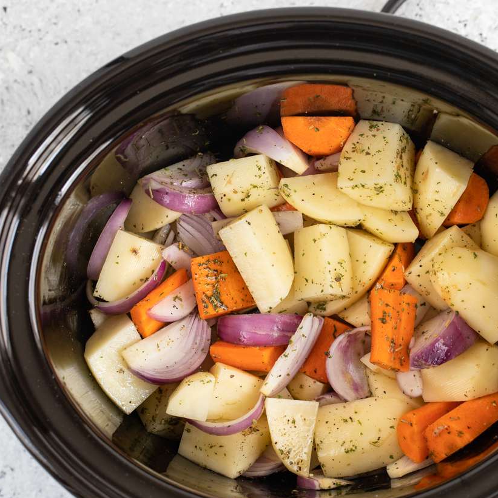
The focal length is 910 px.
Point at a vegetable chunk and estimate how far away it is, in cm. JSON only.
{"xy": [378, 165], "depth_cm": 49.2}
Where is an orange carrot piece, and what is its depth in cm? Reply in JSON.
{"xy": [467, 423], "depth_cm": 48.7}
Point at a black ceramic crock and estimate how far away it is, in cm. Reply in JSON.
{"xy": [342, 47], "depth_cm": 45.7}
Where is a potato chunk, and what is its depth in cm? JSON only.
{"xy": [483, 289], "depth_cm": 48.9}
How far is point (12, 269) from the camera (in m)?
0.454
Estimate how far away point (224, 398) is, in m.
0.509
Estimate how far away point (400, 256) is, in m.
0.513
